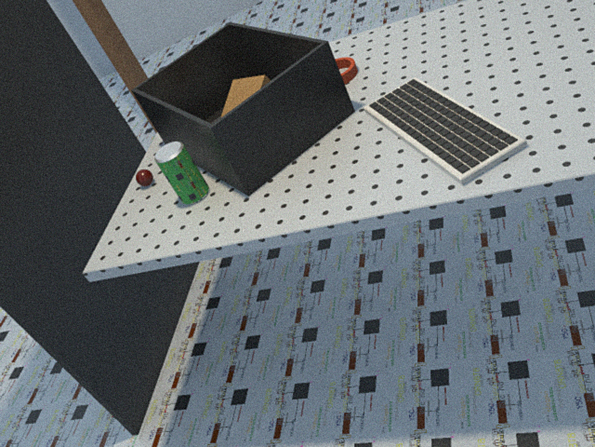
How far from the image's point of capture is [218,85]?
1573 mm

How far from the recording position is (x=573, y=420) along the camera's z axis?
1.300 m

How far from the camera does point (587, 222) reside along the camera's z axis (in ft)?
5.472

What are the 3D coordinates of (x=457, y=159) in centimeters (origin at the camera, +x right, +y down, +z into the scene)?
(27.2, -10.8, 106.6)

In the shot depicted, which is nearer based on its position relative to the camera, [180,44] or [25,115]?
[25,115]

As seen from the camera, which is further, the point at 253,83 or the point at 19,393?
the point at 19,393

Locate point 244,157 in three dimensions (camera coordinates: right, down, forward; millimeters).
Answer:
(-104, -127, 1222)

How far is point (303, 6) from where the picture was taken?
3603 mm

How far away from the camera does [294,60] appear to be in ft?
4.548

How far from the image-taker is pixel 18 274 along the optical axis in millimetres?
1435

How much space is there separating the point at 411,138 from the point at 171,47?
311.0 centimetres

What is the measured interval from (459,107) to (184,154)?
0.543 meters

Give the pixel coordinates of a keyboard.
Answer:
[444, 129]

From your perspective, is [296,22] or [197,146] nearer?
[197,146]

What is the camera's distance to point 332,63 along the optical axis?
1266 mm

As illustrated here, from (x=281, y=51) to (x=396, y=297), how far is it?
2.419 feet

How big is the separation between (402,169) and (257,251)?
3.446ft

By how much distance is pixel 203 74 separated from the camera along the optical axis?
1.539m
